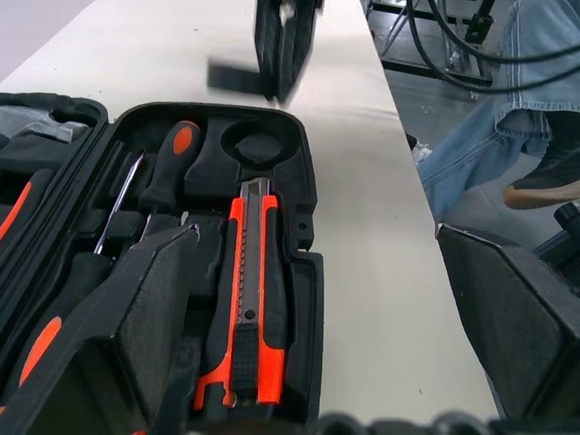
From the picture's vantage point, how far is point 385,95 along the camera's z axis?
37.5 centimetres

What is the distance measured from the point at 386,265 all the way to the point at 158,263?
17.1 centimetres

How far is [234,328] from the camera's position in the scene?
0.165 meters

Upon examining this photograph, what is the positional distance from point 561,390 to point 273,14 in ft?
0.711

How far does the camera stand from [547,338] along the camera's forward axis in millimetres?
61

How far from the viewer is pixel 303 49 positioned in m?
0.225

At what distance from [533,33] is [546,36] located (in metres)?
0.032

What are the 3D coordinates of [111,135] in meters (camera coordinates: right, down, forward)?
(-0.123, -0.058, 0.247)

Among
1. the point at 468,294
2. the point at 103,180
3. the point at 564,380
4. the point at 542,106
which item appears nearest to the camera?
the point at 564,380

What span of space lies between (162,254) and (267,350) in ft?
0.318

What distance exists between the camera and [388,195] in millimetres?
265

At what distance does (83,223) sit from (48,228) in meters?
0.017

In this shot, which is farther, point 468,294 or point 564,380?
point 468,294

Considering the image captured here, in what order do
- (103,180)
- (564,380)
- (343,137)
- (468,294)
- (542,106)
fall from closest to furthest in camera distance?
(564,380) < (468,294) < (103,180) < (343,137) < (542,106)

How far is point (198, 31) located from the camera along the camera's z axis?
43.2cm

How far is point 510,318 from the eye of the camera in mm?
71

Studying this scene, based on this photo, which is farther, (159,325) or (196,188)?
(196,188)

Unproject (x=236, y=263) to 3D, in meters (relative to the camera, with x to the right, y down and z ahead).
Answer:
(-0.027, 0.023, 0.188)

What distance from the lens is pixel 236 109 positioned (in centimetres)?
28.0

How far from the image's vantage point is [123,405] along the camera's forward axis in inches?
2.53

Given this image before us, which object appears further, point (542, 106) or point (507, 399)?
point (542, 106)

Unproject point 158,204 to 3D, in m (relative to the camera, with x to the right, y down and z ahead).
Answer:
(-0.078, -0.009, 0.213)
